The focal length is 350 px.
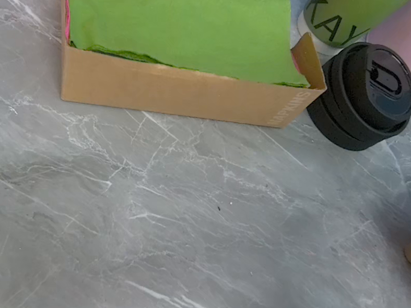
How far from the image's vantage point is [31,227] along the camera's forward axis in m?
0.217

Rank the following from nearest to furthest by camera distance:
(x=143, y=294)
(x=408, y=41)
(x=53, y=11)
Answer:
(x=143, y=294), (x=53, y=11), (x=408, y=41)

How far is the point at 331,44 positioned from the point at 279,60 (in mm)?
116

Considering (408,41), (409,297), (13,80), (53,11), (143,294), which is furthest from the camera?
(408,41)

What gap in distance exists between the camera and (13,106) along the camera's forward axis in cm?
24.4

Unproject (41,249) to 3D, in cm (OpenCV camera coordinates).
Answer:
(-10.8, 5.8, 21.5)

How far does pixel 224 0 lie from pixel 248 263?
207mm

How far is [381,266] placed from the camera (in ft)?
1.079

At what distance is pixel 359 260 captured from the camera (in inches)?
12.64

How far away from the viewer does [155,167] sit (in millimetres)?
274

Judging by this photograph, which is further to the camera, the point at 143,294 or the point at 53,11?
the point at 53,11

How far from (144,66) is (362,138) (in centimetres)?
22.1

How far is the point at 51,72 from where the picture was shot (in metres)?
0.268

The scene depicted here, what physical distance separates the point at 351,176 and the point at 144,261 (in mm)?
221

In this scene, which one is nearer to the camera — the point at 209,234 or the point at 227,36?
the point at 209,234

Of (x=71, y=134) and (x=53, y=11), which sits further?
(x=53, y=11)

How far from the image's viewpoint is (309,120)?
366 mm

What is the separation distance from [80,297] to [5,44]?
0.191 m

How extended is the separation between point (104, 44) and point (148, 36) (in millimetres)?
40

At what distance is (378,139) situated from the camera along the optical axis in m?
0.353

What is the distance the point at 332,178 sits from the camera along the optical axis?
0.347 metres

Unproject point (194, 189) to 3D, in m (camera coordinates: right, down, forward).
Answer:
(-0.011, 0.027, 0.281)

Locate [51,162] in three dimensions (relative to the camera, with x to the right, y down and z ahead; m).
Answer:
(-0.112, 0.006, 0.240)
